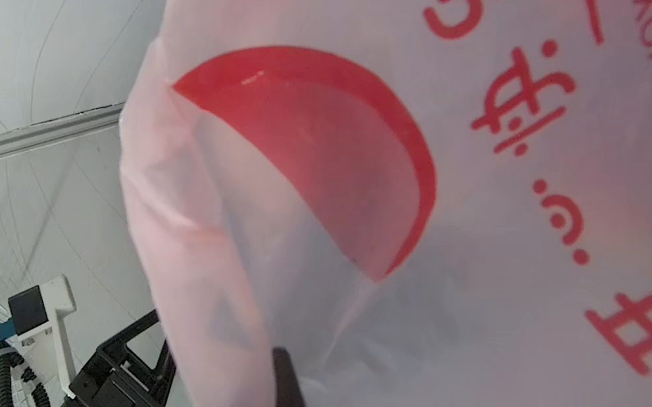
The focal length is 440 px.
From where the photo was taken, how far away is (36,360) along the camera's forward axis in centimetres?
34.5

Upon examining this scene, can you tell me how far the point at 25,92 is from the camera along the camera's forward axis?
658 mm

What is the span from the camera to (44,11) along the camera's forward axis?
52.4cm

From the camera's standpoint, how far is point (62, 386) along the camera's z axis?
34.6cm

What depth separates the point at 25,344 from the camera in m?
0.344

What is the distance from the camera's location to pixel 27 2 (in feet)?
1.615

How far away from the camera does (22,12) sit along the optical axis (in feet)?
1.655

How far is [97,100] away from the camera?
2.643 ft

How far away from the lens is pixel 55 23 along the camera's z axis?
1.824ft

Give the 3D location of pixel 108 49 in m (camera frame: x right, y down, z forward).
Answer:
(-0.369, -0.243, 0.681)

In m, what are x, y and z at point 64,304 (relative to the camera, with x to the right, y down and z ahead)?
(-0.223, 0.081, 0.363)
